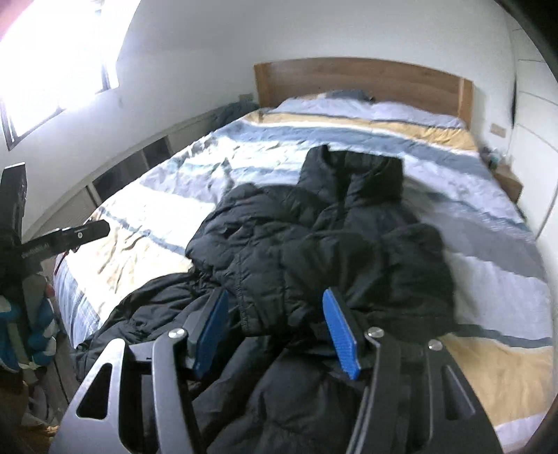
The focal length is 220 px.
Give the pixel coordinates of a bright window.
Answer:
(42, 63)

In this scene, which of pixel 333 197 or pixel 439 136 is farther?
pixel 439 136

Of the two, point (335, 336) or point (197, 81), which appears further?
point (197, 81)

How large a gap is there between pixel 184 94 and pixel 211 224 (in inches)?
68.10

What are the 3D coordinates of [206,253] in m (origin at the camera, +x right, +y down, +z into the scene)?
(-0.117, 0.030, 0.349)

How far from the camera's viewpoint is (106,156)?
1122 millimetres

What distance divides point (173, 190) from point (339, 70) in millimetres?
1523

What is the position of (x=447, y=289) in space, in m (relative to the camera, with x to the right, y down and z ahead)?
(0.262, 0.083, 0.241)

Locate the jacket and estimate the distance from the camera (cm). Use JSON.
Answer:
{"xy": [331, 238], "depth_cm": 25.8}

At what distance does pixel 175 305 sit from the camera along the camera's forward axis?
298mm

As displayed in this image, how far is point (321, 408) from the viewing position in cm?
16.2

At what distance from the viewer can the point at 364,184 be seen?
1.559 feet

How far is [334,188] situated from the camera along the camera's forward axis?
20.09 inches

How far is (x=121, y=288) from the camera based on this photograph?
40.4 cm

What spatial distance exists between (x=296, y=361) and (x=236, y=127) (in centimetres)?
138.1

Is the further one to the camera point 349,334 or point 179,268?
point 179,268

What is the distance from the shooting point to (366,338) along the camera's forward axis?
0.236 ft

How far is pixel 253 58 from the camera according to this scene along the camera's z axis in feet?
4.852

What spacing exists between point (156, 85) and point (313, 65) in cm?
127.5
